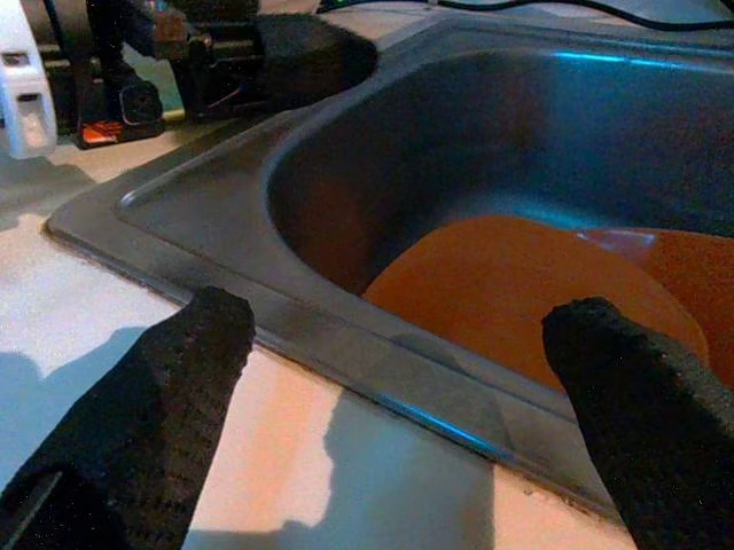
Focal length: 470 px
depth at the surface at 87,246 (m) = 0.172
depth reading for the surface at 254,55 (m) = 0.168
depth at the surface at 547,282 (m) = 0.308
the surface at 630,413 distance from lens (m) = 0.075
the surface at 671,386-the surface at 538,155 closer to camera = surface at 671,386
